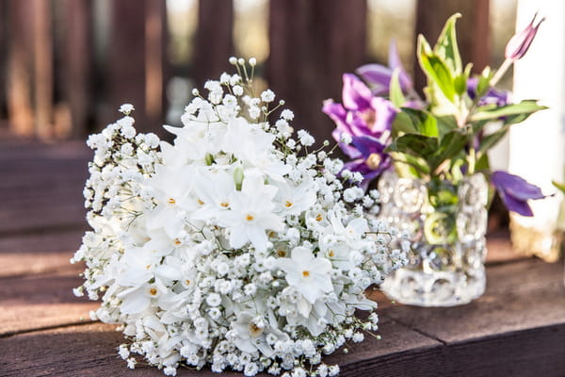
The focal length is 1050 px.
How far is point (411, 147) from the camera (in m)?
0.707
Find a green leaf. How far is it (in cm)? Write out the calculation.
Location: (507, 110)
Edge pixels: (471, 117), (545, 106)
Size in pixels = sqrt((545 - 471)**2 + (117 - 106)**2) = 75 px
Real size ~ 5.0 cm
Depth = focal length * real size / size in pixels = 1050 * 5.0 / 75 = 70.0 cm
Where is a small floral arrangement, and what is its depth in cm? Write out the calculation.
Location: (434, 120)
Edge pixels: (323, 110), (541, 108)
Size in pixels = sqrt((541 - 323)**2 + (110 - 108)**2) = 218 px
Real size ~ 15.1 cm
Depth = focal length * real size / size in pixels = 1050 * 15.1 / 218 = 72.7 cm
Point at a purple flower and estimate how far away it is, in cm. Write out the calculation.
Location: (360, 114)
Edge pixels: (343, 75), (381, 141)
Size in pixels = sqrt((381 - 343)**2 + (141 - 75)**2) = 76 px
Real size ~ 5.3 cm
Depth = focal length * real size / size in pixels = 1050 * 5.3 / 76 = 73.2 cm
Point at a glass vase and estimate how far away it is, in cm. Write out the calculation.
Location: (437, 238)
Edge pixels: (431, 180), (444, 305)
Size in pixels = sqrt((444 - 431)**2 + (305 - 180)**2) = 126 px
Real size ~ 8.9 cm
Depth = focal length * real size / size in pixels = 1050 * 8.9 / 126 = 74.2 cm
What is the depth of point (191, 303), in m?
0.605
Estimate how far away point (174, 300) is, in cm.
60.4
